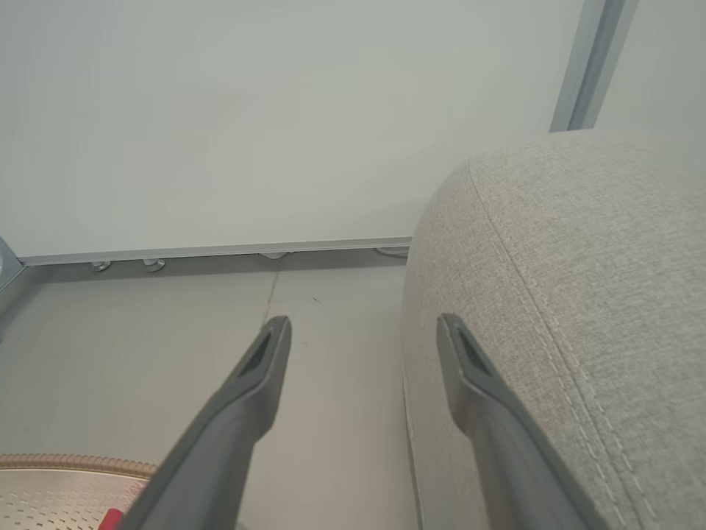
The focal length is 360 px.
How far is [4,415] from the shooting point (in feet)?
1.65

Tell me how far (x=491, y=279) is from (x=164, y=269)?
74.3 cm

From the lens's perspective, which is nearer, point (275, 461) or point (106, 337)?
point (275, 461)

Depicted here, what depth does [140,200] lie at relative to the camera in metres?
0.61

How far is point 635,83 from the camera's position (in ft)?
1.71

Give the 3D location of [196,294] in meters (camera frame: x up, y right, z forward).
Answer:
(-0.058, -0.301, 0.694)

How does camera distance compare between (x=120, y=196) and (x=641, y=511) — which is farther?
(x=120, y=196)

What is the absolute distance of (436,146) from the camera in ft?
1.88

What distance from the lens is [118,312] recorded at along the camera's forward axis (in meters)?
0.67

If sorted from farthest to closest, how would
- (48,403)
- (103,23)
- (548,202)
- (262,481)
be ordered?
(48,403), (103,23), (262,481), (548,202)

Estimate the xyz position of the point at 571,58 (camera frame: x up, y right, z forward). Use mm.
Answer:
(283, 300, 501)

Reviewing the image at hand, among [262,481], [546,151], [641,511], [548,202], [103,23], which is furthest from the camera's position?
[103,23]

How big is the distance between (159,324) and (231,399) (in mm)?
648

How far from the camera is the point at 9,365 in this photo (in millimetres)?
577

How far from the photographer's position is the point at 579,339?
0.453ft

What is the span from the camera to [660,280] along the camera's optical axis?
0.14 metres

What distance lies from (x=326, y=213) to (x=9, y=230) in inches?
22.34

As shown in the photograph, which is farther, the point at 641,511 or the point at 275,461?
the point at 275,461

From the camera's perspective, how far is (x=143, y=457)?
448mm

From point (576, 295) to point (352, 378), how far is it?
1.376 feet

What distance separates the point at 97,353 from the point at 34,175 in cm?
30.2

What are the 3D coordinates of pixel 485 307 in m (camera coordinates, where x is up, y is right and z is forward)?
(-0.022, 0.070, 0.187)

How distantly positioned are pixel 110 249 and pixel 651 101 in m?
0.94
